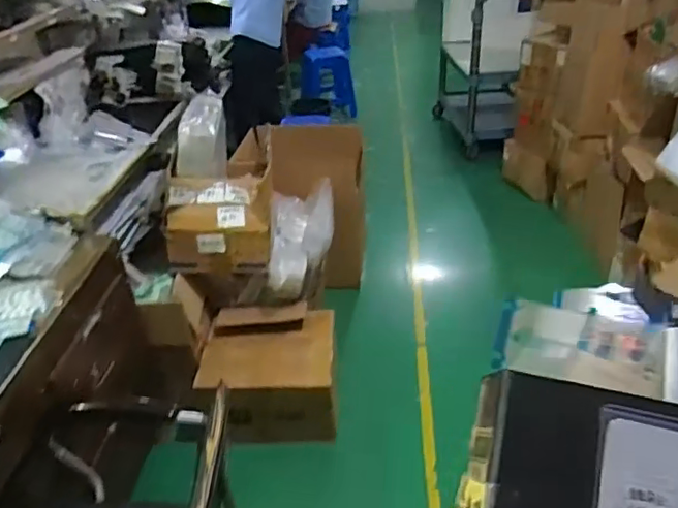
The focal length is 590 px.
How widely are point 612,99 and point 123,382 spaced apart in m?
2.257

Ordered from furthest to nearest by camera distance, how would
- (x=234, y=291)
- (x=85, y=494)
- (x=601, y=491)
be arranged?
(x=234, y=291), (x=85, y=494), (x=601, y=491)

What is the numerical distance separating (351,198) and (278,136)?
420 mm

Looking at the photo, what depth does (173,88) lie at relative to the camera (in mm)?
2334

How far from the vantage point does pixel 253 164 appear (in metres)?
2.294

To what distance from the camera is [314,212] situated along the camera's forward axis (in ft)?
7.056

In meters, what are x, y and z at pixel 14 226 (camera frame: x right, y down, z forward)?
(-0.770, -0.065, 1.401)

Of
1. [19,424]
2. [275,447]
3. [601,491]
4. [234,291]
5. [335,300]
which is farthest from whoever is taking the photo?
[335,300]

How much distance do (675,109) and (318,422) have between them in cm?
156.2

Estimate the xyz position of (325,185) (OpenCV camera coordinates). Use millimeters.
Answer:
(-53, -256, 2203)

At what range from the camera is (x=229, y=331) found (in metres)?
1.973

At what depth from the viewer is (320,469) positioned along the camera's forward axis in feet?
5.692

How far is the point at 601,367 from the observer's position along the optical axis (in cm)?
40.3

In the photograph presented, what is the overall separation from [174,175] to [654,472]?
5.330ft

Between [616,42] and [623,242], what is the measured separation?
0.894 metres

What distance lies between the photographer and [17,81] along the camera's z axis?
1.821 metres

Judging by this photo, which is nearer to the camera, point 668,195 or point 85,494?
point 85,494

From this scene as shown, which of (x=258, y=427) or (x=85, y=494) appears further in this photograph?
(x=258, y=427)

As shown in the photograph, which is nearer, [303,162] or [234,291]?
[234,291]

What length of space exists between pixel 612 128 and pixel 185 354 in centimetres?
203.9

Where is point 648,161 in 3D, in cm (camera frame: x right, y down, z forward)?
(111.5, -33.3, 214.2)

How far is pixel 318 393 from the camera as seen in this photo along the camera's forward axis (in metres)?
1.819

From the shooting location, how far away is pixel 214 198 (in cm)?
180.5
